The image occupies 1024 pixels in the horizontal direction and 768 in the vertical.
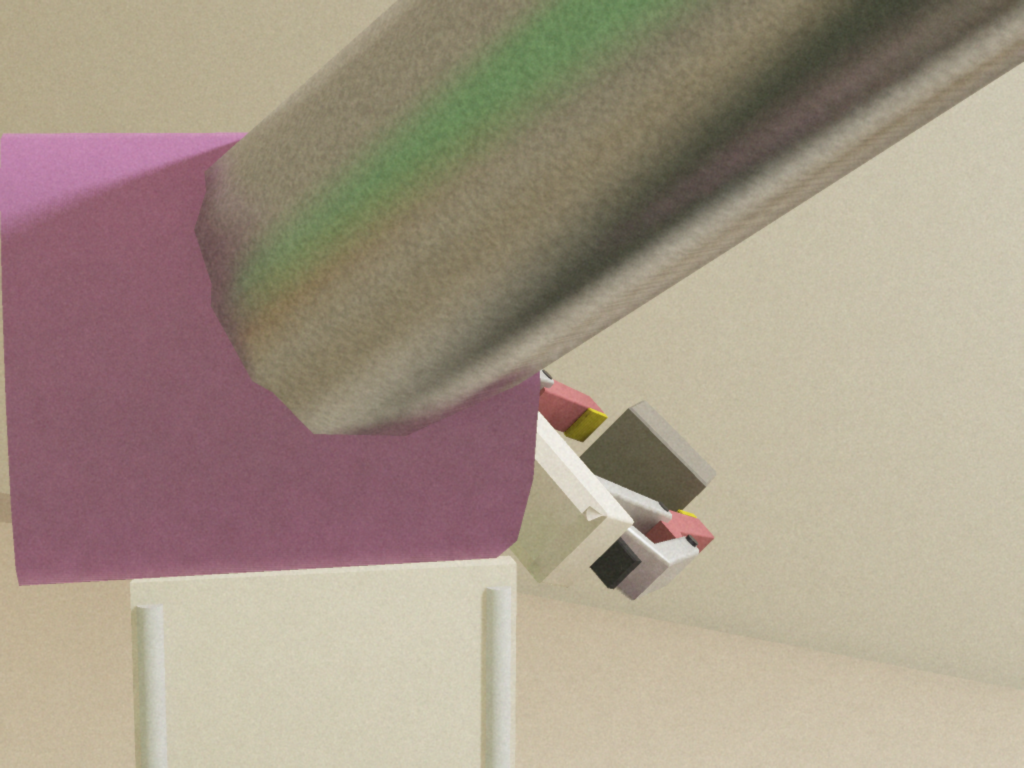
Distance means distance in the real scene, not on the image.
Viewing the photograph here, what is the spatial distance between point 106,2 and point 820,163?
5.366 m

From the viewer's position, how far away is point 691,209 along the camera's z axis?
33.5 centimetres

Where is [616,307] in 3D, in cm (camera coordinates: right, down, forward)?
(2.1, -1.5, 36.8)

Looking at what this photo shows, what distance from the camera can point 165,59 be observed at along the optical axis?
5.342m

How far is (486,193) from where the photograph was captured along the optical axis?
1.117 ft

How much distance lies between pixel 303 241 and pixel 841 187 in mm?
3996

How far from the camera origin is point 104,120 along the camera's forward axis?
5.509 m

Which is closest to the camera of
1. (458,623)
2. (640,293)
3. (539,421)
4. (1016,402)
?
(640,293)

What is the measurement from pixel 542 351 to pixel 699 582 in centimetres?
429.3

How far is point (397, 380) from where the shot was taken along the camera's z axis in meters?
0.379

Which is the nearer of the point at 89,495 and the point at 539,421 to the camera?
the point at 89,495

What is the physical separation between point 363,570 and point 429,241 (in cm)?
170.5

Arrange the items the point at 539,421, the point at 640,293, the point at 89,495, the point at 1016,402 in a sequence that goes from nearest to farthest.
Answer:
the point at 640,293 → the point at 89,495 → the point at 539,421 → the point at 1016,402

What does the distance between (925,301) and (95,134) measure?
153.59 inches

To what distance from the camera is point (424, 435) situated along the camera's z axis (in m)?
0.402

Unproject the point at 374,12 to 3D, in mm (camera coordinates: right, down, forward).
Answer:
(-362, -978, 4913)

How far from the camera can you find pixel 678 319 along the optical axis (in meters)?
4.543

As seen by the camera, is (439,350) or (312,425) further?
(312,425)

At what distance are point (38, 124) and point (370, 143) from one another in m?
5.544

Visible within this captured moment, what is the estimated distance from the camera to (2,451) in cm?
596.5

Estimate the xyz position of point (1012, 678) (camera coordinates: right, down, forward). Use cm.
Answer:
(112.8, 66.4, 420.4)

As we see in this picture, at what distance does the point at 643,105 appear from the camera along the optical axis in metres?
0.318
